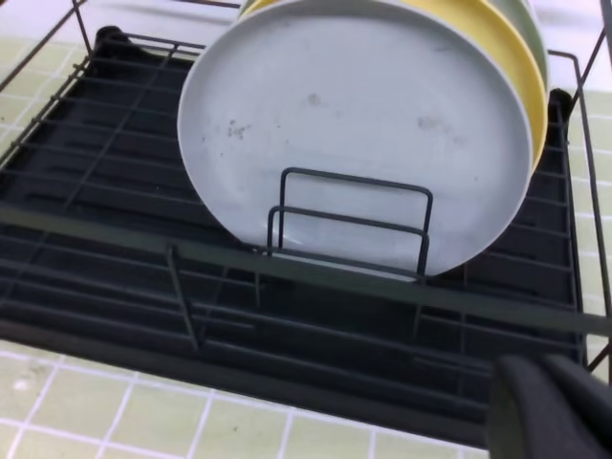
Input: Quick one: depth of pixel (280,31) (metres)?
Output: approx. 0.286 metres
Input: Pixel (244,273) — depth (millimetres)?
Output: approx. 389 millimetres
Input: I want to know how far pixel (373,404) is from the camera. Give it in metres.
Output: approx. 0.332 metres
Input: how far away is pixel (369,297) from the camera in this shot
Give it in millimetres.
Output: approx. 380 millimetres
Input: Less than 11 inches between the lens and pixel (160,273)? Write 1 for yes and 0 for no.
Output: 0
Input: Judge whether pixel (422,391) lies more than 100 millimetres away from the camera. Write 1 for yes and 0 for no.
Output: 1
